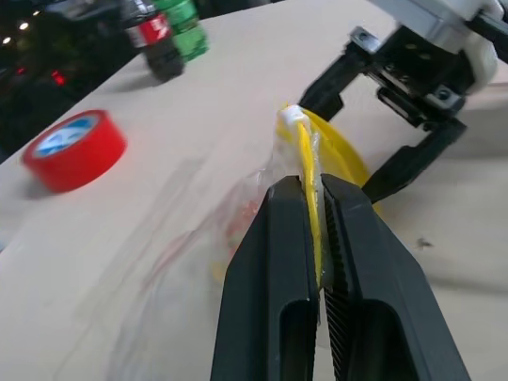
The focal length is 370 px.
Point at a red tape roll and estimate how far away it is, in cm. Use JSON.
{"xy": [75, 150], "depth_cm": 38.9}
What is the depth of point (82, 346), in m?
0.234
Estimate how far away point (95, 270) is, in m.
0.288
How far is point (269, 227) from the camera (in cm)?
7.2
